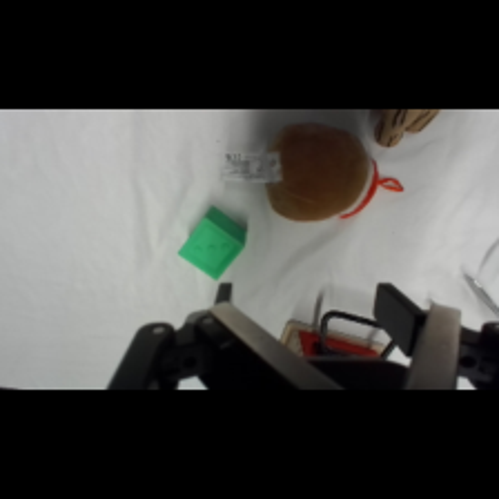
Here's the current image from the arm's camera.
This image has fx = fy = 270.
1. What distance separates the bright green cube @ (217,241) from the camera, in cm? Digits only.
30
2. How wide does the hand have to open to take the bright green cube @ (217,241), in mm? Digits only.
52
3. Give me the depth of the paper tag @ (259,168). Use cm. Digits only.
25
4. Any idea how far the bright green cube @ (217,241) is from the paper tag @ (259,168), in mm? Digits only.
95
